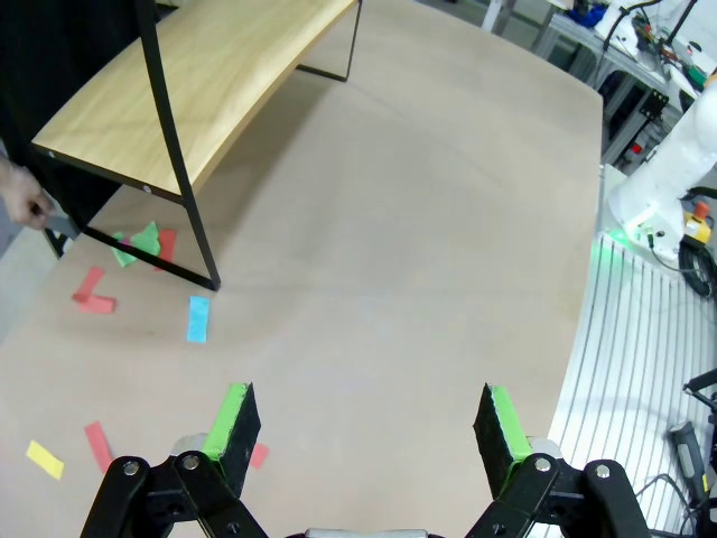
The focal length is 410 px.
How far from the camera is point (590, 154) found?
64.4 cm

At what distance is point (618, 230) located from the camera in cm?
75.4

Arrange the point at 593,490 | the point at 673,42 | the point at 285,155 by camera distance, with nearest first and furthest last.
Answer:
the point at 593,490 < the point at 285,155 < the point at 673,42

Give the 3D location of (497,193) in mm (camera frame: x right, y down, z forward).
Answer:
(188, -116, 545)

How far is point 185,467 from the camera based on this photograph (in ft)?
0.292

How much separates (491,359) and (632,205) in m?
0.571

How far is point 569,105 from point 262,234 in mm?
660

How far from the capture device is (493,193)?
543 mm

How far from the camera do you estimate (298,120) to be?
1.801ft

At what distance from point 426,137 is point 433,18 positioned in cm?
42.2

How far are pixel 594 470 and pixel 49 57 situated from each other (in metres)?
0.634

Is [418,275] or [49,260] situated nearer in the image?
[418,275]

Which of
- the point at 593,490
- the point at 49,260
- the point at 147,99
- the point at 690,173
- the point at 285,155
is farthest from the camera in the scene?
the point at 49,260

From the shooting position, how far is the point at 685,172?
593 millimetres

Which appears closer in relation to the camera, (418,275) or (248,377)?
(248,377)

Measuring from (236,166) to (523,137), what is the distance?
0.456 meters

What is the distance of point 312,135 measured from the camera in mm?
539

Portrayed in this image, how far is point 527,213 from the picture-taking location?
0.539 m

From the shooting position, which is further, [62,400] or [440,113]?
[440,113]

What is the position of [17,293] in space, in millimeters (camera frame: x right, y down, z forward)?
(-1293, 65, 1117)

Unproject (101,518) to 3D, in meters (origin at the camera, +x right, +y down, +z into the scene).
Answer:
(-0.060, 0.055, 0.067)

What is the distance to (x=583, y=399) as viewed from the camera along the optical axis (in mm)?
573

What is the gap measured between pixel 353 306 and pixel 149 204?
11.10 inches
